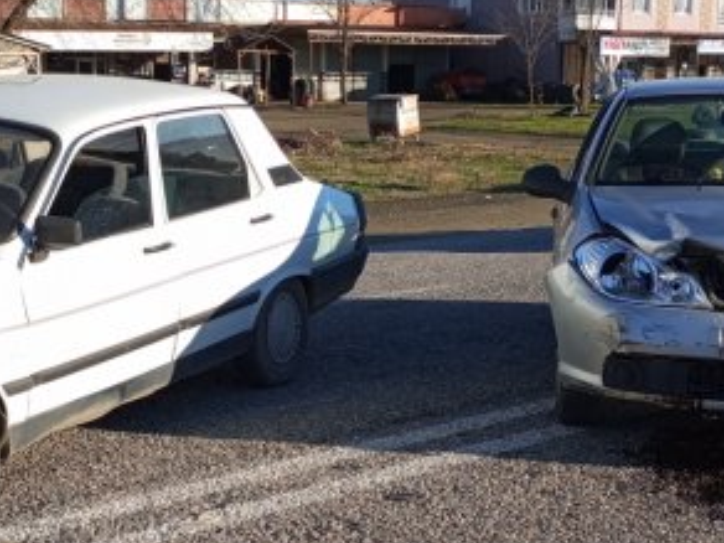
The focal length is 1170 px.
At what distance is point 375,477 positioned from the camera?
481 cm

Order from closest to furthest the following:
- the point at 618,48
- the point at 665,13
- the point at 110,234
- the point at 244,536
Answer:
1. the point at 244,536
2. the point at 110,234
3. the point at 618,48
4. the point at 665,13

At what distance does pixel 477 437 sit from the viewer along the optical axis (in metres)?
5.37

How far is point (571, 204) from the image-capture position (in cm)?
598

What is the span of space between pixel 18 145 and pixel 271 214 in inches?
63.1

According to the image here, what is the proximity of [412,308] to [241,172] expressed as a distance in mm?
2637

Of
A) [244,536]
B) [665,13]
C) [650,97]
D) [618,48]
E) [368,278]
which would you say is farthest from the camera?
[665,13]

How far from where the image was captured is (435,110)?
46.8 metres

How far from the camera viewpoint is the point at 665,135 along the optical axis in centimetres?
629

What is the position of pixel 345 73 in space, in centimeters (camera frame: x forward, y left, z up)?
(5133, 73, 876)

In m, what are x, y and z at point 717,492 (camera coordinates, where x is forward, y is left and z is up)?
(4.80, -1.38, -0.86)

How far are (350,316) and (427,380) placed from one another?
1789 millimetres

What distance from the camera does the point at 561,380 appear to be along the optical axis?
17.1ft

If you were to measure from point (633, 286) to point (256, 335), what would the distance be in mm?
1951

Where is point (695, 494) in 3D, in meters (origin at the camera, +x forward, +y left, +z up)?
(4.75, -1.29, -0.86)

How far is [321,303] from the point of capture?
6565mm

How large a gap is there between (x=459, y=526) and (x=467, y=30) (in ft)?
194

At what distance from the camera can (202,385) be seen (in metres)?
6.18

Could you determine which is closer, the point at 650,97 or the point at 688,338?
the point at 688,338

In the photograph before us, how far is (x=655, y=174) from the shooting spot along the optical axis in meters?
6.06

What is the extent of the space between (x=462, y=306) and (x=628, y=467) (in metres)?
3.42

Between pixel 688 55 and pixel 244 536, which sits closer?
pixel 244 536

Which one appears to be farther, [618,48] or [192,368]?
[618,48]
